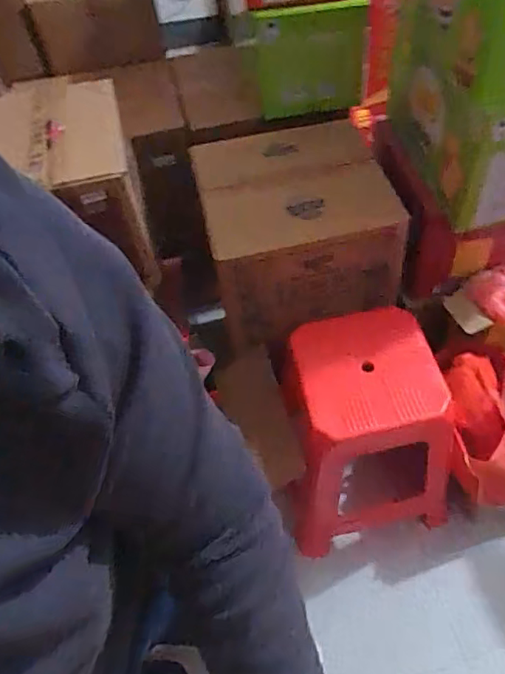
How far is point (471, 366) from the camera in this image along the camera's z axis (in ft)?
3.81

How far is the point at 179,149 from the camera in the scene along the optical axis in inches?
48.35

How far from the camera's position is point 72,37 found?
4.720ft

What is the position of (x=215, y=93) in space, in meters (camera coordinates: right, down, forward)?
(-0.086, -0.582, 1.261)

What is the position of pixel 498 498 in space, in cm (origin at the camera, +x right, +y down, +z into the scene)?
(56.0, 36.3, 122.0)

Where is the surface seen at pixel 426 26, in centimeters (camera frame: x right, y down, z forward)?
(31.7, -56.8, 91.9)

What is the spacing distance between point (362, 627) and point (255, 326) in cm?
70.4

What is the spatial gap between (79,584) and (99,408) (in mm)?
107

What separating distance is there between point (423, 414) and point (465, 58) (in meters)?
0.64

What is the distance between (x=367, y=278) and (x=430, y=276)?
0.24 m

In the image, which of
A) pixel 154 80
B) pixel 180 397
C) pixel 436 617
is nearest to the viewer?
pixel 180 397

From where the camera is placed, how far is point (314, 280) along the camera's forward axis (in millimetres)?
1073

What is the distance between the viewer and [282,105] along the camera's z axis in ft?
4.20

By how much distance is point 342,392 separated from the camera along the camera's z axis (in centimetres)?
103.3

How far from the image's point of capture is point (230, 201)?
110.2 cm

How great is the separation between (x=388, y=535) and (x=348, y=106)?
116.9cm

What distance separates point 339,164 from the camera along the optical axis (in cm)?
113.0

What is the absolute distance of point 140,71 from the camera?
1.38 metres

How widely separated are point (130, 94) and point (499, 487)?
1340 millimetres

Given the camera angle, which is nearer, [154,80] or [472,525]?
[154,80]

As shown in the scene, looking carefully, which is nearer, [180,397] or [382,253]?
[180,397]

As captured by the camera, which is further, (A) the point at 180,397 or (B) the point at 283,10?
(B) the point at 283,10

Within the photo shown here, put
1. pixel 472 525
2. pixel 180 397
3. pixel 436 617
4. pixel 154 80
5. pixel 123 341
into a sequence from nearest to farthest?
1. pixel 123 341
2. pixel 180 397
3. pixel 436 617
4. pixel 154 80
5. pixel 472 525
